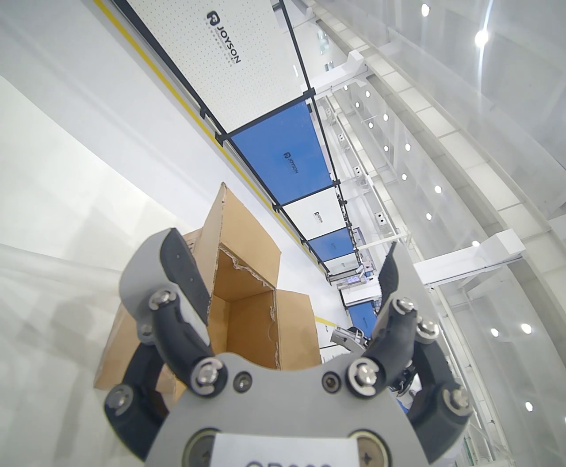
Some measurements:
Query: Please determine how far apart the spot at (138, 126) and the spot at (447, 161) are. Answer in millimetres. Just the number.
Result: 5912
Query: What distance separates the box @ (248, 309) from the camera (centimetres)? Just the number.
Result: 58.4
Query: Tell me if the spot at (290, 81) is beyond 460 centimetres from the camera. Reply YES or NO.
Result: NO.
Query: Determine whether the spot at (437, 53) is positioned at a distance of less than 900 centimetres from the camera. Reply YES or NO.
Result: YES.
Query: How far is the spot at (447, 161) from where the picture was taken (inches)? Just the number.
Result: 187.3
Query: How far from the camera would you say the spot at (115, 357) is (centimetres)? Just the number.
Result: 28.8
